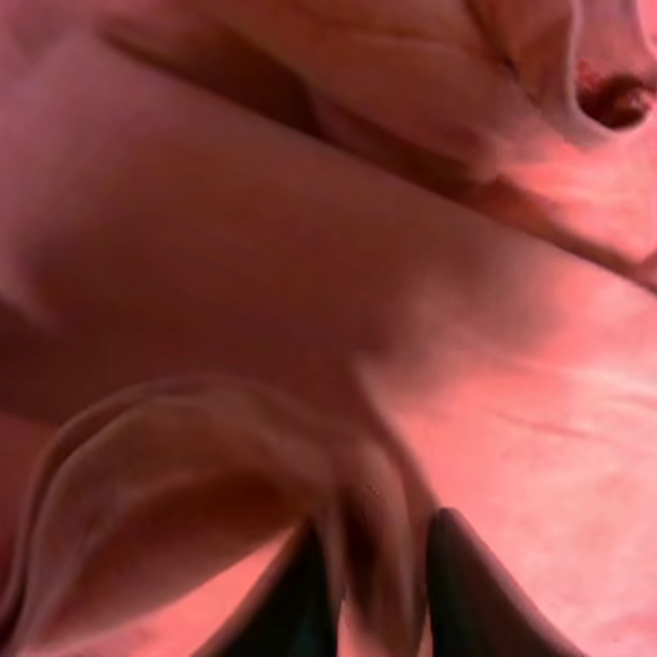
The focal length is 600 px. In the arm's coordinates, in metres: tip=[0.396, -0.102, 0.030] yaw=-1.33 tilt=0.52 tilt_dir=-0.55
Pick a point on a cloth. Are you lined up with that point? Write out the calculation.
Cloth: pixel (617, 318)
Where the gripper would land: (316, 468)
Offset right in the image ~ 0.070 m
Offset up in the image ~ 0.032 m
Image right, in the arm's axes = (cos(yaw), sin(yaw)) = (cos(-1.33), sin(-1.33)) = (0.238, -0.971)
Image up, in the arm's axes = (-sin(yaw), cos(yaw)) = (0.971, 0.238)
Move = offset right * image right + offset up * image up = 0.070 * (0.238, -0.971) + 0.032 * (0.971, 0.238) = (0.048, -0.060) m
Goal = tip + move = (0.396, -0.102) + (0.048, -0.060) = (0.444, -0.162) m
Distance to move = sqrt(0.048**2 + (-0.060)**2) = 0.077 m
Lined up (within 0.02 m)? 0.077 >= 0.02, so no
